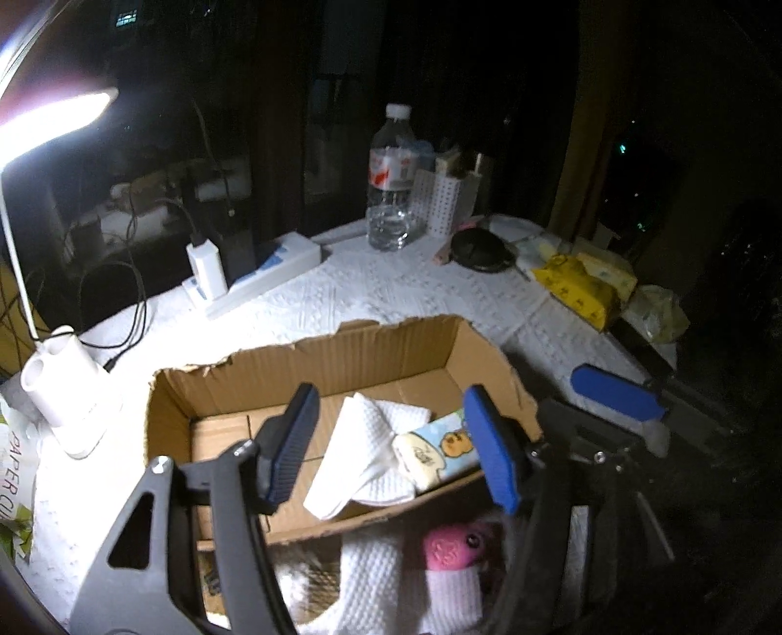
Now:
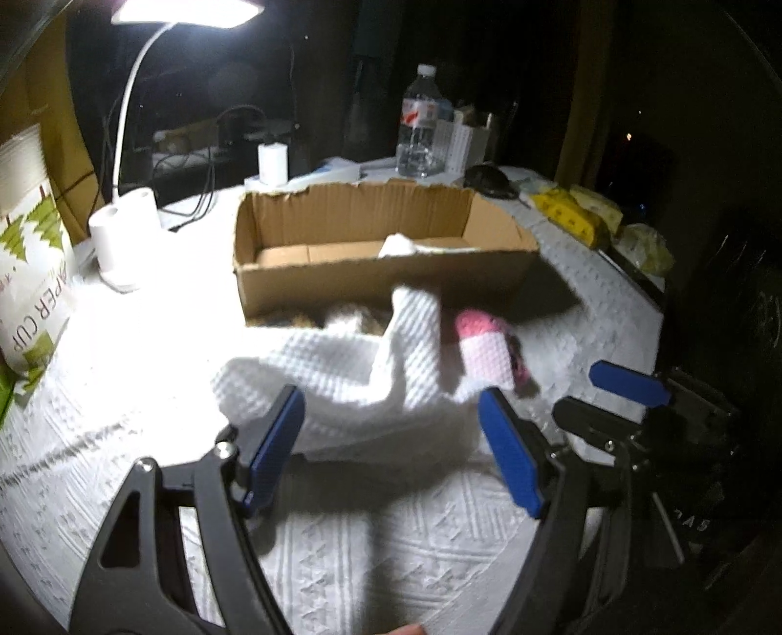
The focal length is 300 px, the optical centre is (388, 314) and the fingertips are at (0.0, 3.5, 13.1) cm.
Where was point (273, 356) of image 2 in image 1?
out of view
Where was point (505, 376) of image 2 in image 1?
[473, 608]
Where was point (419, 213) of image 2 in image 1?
[385, 357]
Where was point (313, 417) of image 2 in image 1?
out of view
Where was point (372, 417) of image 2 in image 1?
out of view
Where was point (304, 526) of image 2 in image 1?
out of view
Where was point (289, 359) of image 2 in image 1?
out of view
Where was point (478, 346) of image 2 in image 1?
[447, 581]
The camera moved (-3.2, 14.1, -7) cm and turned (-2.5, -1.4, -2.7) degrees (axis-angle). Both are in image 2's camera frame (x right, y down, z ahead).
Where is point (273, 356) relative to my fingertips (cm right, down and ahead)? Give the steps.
Match in image 1: out of view, so can't triangulate
Estimated depth ≈ 12.4 cm
Right of the camera ≈ -5.0 cm
Down from the camera ≈ 1.8 cm
From the fingertips = (right, down, depth) − fingertips = (-5.0, 1.8, 12.4) − (0.0, 3.5, 13.1) = (-5.0, -1.7, -0.7) cm
If I closed now, would that point be between the fingertips? no
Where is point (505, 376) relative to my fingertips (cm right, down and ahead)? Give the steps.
Match in image 1: (473, 608)
Lens distortion: too large to triangulate
Estimated depth ≈ 19.0 cm
Right of the camera ≈ 8.0 cm
Down from the camera ≈ 4.2 cm
From the fingertips = (right, down, depth) − fingertips = (8.0, 4.2, 19.0) − (0.0, 3.5, 13.1) = (8.0, 0.7, 5.9) cm
If I closed now, would that point be between the fingertips? no
